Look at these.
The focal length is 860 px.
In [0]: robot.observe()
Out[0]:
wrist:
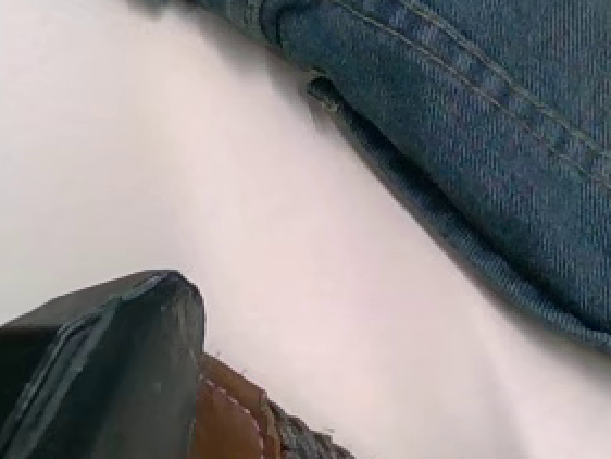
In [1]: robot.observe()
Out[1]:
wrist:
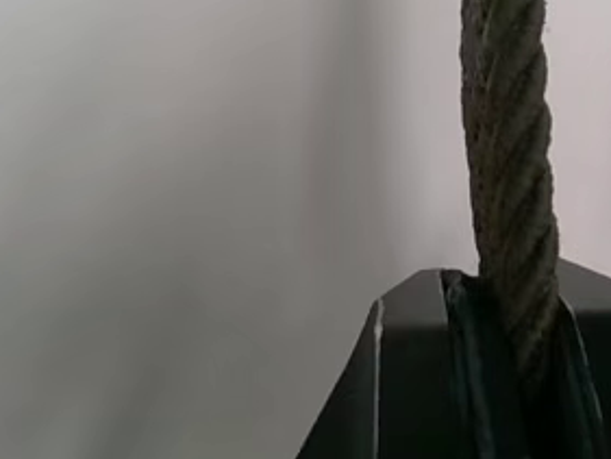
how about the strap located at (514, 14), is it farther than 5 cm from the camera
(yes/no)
yes
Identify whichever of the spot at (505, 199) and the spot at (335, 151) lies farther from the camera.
spot at (335, 151)
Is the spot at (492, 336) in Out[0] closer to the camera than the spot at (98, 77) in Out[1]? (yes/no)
no
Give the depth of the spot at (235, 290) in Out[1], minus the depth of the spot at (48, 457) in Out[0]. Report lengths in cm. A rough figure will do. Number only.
7
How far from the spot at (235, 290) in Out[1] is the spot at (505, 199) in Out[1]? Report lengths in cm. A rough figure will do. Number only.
7
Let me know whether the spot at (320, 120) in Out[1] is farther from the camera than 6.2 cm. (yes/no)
yes
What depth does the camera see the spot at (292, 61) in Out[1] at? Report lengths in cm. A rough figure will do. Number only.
14
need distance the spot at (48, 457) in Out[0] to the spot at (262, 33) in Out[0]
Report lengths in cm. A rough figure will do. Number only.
16
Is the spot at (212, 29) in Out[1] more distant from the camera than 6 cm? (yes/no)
yes
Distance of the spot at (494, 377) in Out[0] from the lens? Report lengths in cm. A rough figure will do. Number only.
17
